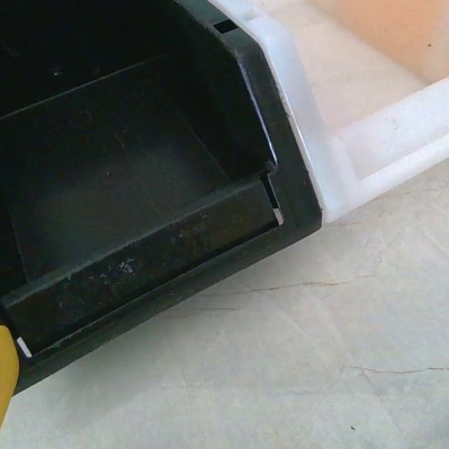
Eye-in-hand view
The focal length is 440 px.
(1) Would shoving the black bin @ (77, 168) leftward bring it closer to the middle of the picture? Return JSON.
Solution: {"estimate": "no"}
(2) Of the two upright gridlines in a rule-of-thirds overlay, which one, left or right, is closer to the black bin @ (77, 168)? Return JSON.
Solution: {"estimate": "left"}
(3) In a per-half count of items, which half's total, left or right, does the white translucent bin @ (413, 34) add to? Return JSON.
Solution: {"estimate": "right"}
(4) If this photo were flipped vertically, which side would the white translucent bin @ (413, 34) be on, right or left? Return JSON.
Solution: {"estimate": "right"}
